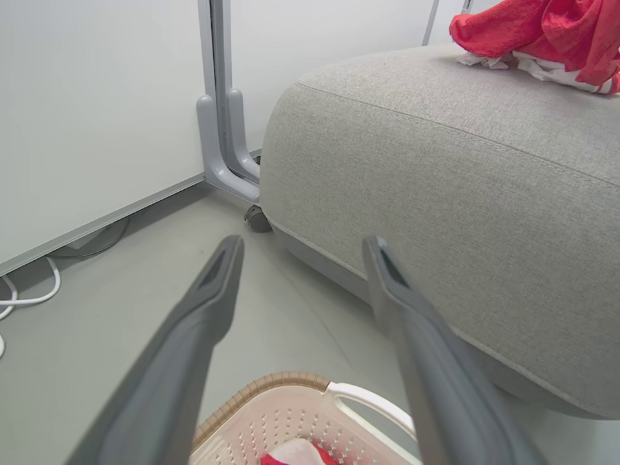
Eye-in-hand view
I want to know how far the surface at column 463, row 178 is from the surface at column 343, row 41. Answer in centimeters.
Approximately 76.2 cm.

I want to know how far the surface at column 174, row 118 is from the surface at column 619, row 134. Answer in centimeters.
Approximately 63.3 cm.

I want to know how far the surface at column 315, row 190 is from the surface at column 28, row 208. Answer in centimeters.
Approximately 42.1 cm.

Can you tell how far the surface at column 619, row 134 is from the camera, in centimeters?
Approximately 27.4 cm.

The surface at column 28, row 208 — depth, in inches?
Approximately 17.7 in.

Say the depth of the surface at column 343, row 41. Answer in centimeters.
Approximately 87.6 cm.

